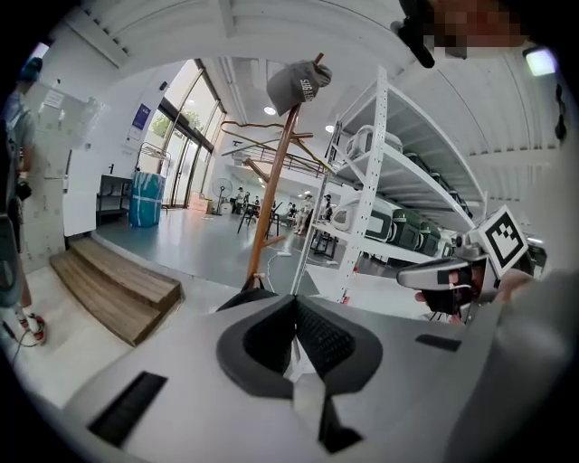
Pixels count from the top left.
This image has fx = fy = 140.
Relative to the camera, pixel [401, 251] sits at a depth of 0.544 meters.
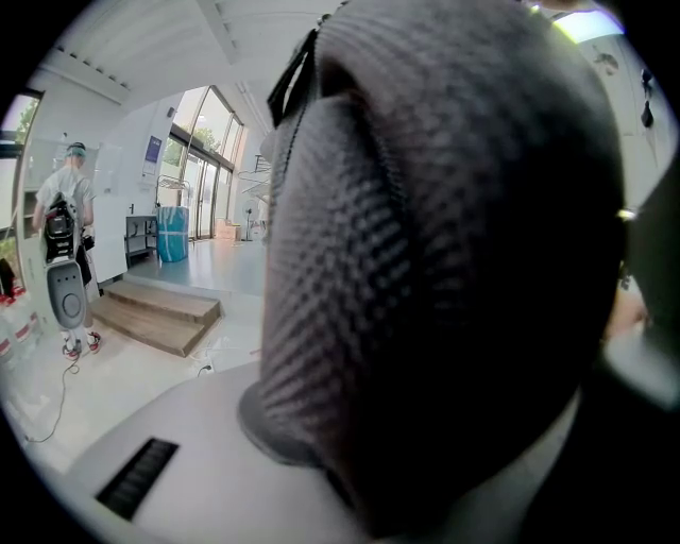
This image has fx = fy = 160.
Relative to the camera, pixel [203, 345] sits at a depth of 1.037 meters.
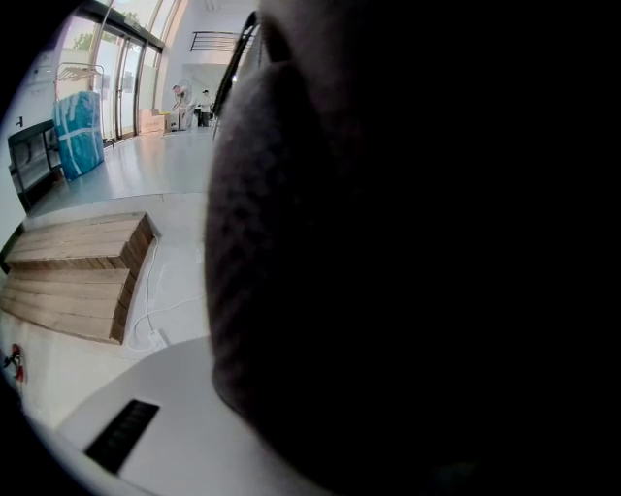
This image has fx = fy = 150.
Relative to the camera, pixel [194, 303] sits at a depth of 0.541 meters.
